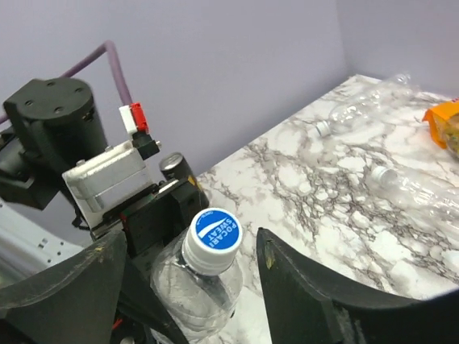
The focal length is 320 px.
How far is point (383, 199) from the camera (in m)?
0.54
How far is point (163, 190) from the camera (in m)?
0.25
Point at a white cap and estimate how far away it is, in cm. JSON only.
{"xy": [212, 242], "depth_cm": 17.1}
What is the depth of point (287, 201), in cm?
62.9
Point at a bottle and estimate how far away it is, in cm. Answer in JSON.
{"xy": [391, 93], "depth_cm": 66.1}
